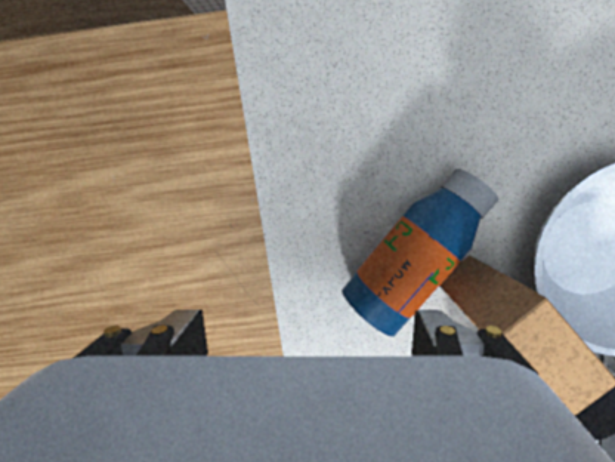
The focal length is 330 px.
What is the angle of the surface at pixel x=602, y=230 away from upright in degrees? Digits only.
90
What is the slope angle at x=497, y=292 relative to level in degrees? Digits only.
90
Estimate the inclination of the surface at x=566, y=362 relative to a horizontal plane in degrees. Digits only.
0
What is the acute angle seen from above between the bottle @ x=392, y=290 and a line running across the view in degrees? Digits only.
53
